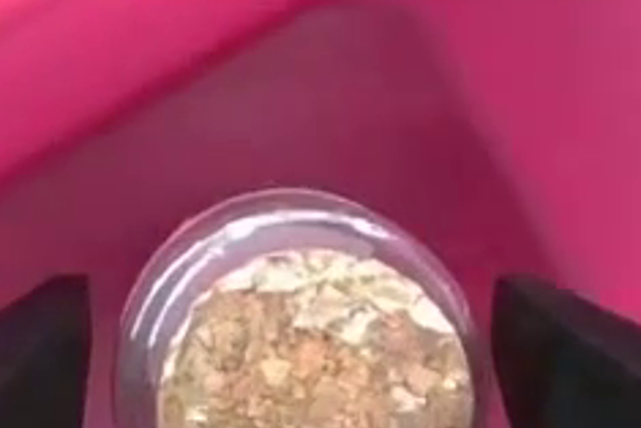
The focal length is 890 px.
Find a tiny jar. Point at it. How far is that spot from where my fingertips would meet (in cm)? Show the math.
Where the fingertips would meet: at (296, 309), depth ~ 11.0 cm
Tiny jar: at (301, 369), depth ~ 9.2 cm
Forward = object depth - fingertip depth = 9.2 - 11.0 = -1.8 cm
Right of the fingertips ~ -0.1 cm
Down from the fingertips ~ 0.3 cm
Distance = sqrt(forward**2 + right**2 + down**2) = sqrt((-1.8)**2 + (-0.1)**2 + 0.3**2) = 1.8 cm
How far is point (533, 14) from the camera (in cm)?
11.6
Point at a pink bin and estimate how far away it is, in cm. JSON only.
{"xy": [429, 14], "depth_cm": 14.0}
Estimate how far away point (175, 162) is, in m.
0.144
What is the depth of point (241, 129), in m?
0.144
